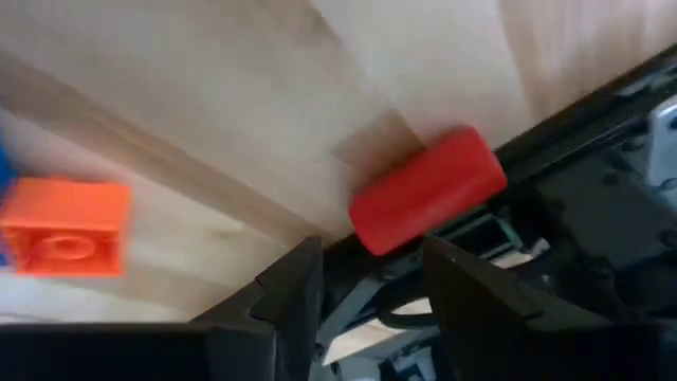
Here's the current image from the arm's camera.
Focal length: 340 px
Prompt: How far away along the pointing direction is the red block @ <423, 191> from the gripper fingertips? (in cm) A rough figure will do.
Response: 3 cm

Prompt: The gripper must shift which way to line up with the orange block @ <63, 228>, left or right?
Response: left

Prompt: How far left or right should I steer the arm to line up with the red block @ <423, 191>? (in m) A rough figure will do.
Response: right 0.02 m

